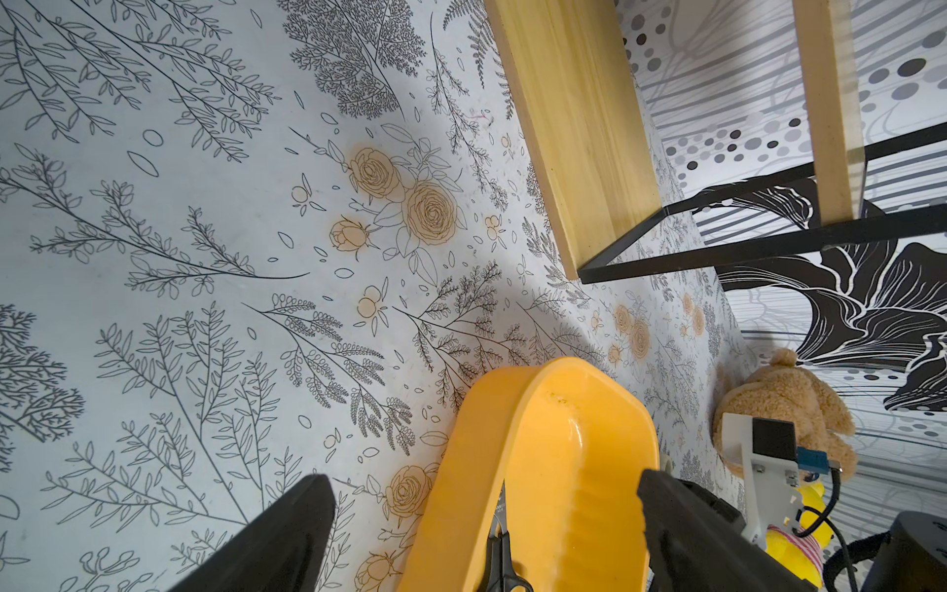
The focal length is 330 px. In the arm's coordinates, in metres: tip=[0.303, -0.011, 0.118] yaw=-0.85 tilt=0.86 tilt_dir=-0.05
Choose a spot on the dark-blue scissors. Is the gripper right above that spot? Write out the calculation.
Dark-blue scissors: pixel (501, 570)
Spot straight below the gripper: (351, 416)
Error right in the picture: about 0.096 m
Error up in the picture: about -0.103 m
Picture right, in the arm's axes = (cos(yaw), sin(yaw)) = (cos(-0.85), sin(-0.85)) = (0.660, -0.751)
Picture up, in the arm's axes = (-sin(yaw), cos(yaw)) = (0.751, 0.660)
Move = error right * picture right + error up * picture up = 0.096 * (0.660, -0.751) + (-0.103) * (0.751, 0.660) = (-0.014, -0.140) m
New position = tip + move = (0.303, -0.011) + (-0.014, -0.140) = (0.289, -0.151) m
Length of the move = sqrt((-0.014)^2 + (-0.140)^2) = 0.141 m
Lined up (within 0.02 m)? 0.141 >= 0.02, so no
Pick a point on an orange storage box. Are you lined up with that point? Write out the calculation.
Orange storage box: pixel (554, 430)
Spot straight below the gripper: (351, 416)
Error right in the picture: about 0.160 m
Error up in the picture: about -0.031 m
Picture right, in the arm's axes = (cos(yaw), sin(yaw)) = (cos(-0.85), sin(-0.85)) = (0.660, -0.751)
Picture up, in the arm's axes = (-sin(yaw), cos(yaw)) = (0.751, 0.660)
Move = error right * picture right + error up * picture up = 0.160 * (0.660, -0.751) + (-0.031) * (0.751, 0.660) = (0.082, -0.141) m
New position = tip + move = (0.303, -0.011) + (0.082, -0.141) = (0.385, -0.152) m
Length of the move = sqrt(0.082^2 + (-0.141)^2) = 0.163 m
Lined up (within 0.02 m)? 0.163 >= 0.02, so no
